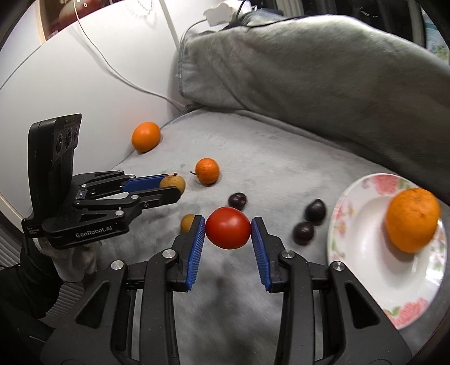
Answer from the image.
For the shortest reach from an image edge to the floral plate at [360, 246], should the arm enter from the left or right edge?

right

To touch the glossy red tomato at [227, 228], would the camera have to travel farther than the tan fruit at [172, 180] is from it?

no

Pulled directly away from the camera, would the tan fruit at [172, 180] lead the way ahead of the glossy red tomato at [227, 228]?

yes

